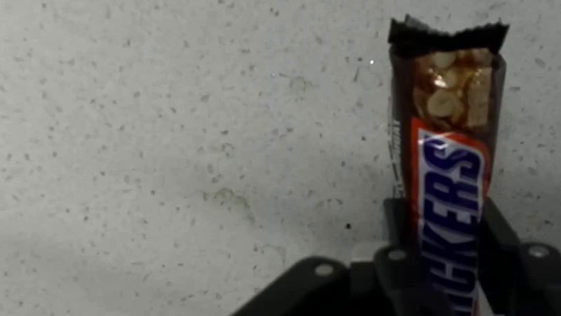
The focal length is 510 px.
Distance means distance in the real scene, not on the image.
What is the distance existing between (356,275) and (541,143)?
0.131m

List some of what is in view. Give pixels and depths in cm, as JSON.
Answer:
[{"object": "chocolate bar", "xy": [452, 141], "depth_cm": 14.3}]

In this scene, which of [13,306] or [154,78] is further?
[13,306]

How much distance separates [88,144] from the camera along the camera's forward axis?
0.789 feet

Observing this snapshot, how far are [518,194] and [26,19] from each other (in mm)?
222

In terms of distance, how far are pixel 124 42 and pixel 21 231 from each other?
0.107 metres

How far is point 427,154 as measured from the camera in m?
0.147

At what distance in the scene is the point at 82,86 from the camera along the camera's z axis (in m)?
0.233

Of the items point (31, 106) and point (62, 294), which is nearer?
point (31, 106)

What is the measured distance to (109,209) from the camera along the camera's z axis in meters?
0.249

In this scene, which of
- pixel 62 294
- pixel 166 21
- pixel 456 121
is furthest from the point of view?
pixel 62 294

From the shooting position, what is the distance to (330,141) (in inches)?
8.81

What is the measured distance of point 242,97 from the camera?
0.734ft

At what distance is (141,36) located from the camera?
223 mm

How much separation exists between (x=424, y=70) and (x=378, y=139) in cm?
8.1

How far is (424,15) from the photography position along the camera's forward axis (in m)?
0.202

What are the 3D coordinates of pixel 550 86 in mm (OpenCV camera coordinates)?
(113, -30, 203)

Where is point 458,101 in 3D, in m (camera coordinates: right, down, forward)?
(0.050, -0.016, 0.139)
